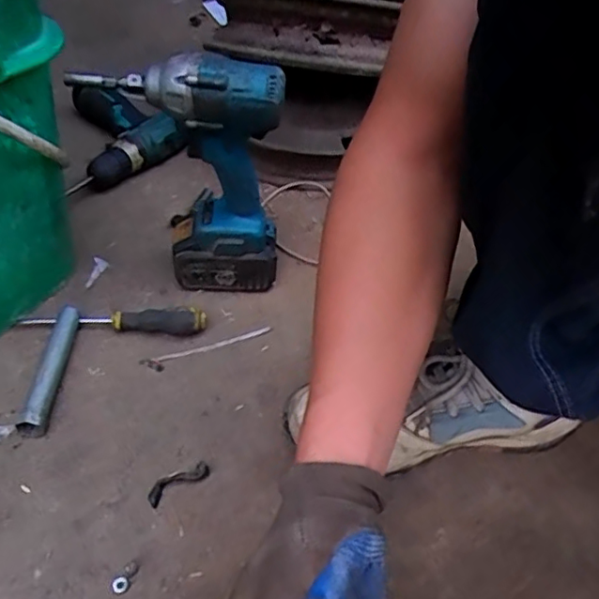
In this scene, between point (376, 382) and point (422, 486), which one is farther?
point (422, 486)

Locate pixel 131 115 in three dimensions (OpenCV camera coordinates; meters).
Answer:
(-0.253, -0.277, 0.887)

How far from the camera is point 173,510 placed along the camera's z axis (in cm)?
48.3

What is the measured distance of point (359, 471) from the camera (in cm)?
30.0

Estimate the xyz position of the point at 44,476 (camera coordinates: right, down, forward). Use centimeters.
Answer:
(-21.4, 14.9, 49.3)

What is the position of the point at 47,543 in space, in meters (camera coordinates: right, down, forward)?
(-0.197, 0.190, 0.458)

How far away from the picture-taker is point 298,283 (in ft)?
2.235

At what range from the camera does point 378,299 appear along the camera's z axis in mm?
336

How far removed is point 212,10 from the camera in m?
1.190

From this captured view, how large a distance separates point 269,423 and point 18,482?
8.58 inches

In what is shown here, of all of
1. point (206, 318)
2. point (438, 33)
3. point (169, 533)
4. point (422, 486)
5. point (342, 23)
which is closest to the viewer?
point (438, 33)

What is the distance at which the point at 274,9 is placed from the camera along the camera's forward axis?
2.280ft

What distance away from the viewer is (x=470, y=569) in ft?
1.547

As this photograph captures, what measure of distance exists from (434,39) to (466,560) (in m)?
0.391

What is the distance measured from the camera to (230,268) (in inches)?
25.19

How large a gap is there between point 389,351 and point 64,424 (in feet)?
1.123

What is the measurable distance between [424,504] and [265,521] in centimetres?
13.9

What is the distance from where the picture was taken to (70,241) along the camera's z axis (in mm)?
657

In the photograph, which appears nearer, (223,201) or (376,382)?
(376,382)

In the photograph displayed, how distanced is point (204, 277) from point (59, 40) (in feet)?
0.873

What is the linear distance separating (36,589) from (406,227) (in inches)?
14.76

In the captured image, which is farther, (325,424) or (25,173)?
(25,173)

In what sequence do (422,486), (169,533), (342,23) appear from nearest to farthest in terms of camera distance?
(169,533), (422,486), (342,23)
